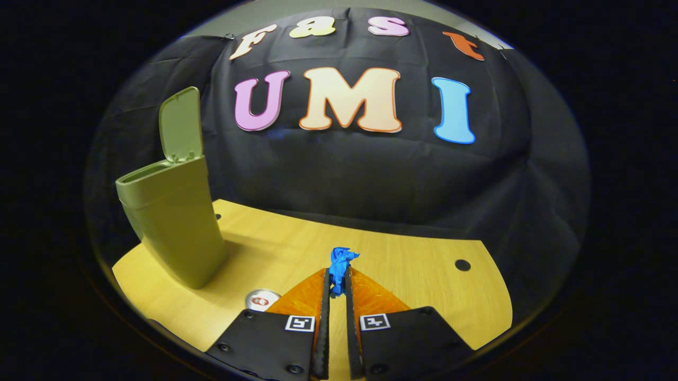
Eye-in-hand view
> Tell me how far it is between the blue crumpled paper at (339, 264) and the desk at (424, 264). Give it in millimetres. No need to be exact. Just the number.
329
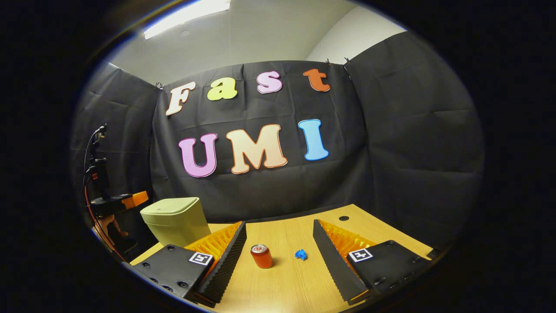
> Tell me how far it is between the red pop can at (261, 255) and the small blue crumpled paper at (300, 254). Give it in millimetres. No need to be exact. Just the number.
156
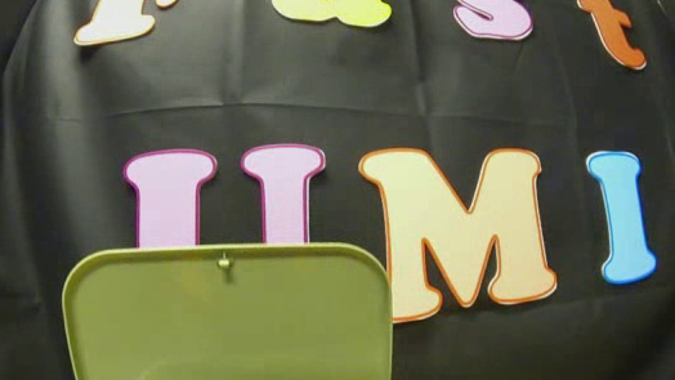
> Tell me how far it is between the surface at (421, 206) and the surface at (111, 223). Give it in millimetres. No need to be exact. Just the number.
480
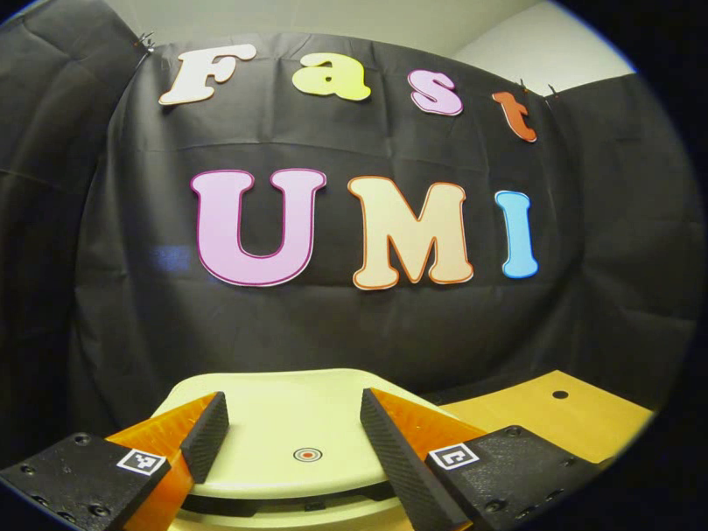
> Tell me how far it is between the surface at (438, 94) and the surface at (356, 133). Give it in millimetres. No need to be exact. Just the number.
366
